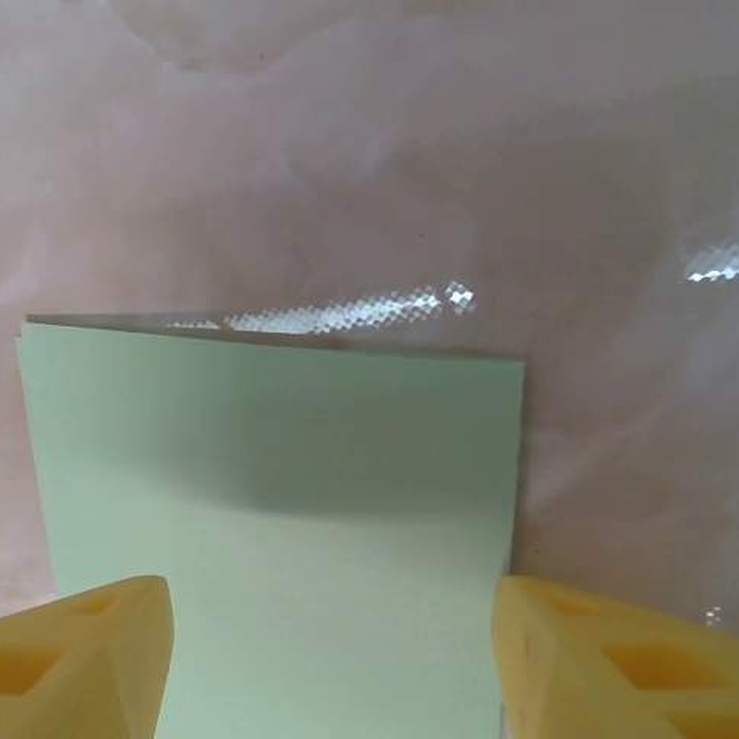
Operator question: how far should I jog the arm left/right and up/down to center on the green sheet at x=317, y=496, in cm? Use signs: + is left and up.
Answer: 0.3, 0.9
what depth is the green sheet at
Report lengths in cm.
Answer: 10.4
